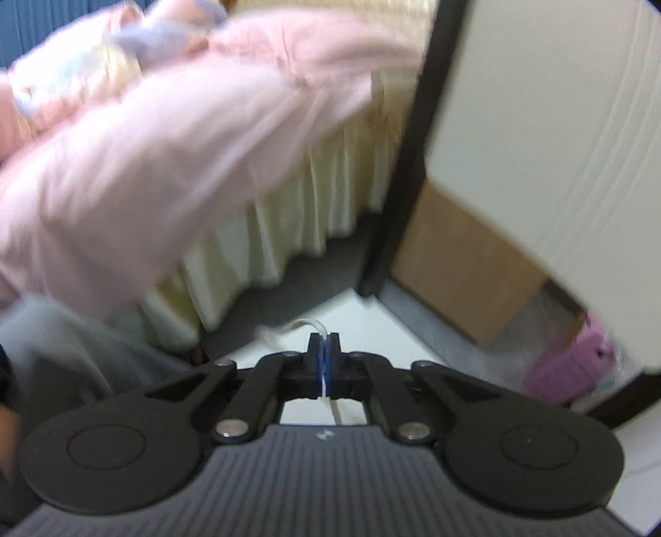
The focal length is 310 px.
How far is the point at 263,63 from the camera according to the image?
22.38 inches

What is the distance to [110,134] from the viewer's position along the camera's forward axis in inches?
13.86

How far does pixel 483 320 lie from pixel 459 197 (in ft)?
1.893

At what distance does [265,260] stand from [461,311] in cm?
51.2

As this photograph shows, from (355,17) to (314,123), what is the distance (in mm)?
334

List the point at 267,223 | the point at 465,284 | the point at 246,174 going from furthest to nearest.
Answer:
the point at 465,284 → the point at 267,223 → the point at 246,174

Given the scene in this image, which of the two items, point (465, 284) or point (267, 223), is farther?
point (465, 284)

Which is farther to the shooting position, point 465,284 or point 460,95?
point 465,284

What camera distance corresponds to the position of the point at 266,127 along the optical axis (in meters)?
0.477

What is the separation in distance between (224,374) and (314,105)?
0.558 m

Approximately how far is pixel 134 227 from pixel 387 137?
626mm

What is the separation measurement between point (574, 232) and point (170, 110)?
1.742 ft

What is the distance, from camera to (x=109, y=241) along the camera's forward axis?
0.375 meters

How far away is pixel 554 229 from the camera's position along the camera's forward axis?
7.26 inches

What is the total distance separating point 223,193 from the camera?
0.483 m

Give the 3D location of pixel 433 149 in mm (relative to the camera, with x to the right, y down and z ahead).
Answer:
(97, -102, 245)

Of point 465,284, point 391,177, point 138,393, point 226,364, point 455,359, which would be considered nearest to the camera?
point 138,393

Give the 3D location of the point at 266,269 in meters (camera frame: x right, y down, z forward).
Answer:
(-0.127, 0.006, 0.677)

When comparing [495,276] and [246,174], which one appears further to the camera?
[495,276]

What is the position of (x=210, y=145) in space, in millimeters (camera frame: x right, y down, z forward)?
(-175, -188, 429)

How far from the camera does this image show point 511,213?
211mm

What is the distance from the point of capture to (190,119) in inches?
15.92

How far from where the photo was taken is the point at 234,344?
0.610 m
